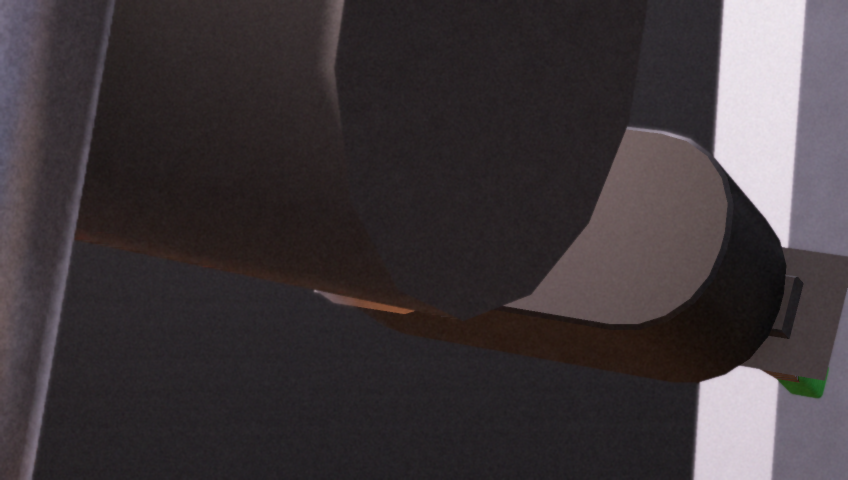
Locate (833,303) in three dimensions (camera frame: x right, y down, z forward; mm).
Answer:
(97, 15, 516)

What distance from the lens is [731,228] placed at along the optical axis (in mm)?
480

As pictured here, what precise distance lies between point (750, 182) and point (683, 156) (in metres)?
1.473

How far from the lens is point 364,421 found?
324.7cm

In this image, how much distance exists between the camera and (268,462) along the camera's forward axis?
3243mm

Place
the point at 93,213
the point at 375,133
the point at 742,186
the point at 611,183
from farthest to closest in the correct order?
the point at 742,186, the point at 611,183, the point at 93,213, the point at 375,133

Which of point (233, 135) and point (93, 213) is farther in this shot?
point (93, 213)

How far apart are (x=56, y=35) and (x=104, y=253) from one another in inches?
111.60

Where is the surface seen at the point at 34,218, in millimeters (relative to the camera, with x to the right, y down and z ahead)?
(-60, -3, 335)

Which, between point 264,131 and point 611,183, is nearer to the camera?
point 264,131

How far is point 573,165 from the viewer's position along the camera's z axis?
0.409 m

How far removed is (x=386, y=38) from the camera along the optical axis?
0.352 meters

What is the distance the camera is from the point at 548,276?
0.494 m

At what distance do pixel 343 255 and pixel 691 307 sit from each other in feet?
0.440

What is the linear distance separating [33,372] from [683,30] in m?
2.882

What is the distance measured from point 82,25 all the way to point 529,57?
8.9 cm

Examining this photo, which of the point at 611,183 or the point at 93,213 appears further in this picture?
the point at 611,183

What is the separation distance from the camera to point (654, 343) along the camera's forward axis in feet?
1.605

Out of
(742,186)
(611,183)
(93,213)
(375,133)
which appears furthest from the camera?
(742,186)

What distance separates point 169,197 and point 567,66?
7.8 centimetres

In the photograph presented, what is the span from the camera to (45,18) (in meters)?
0.329

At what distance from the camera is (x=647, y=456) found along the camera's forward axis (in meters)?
3.319

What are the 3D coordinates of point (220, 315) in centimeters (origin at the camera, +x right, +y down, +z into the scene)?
(-29.7, 11.0, 318.1)
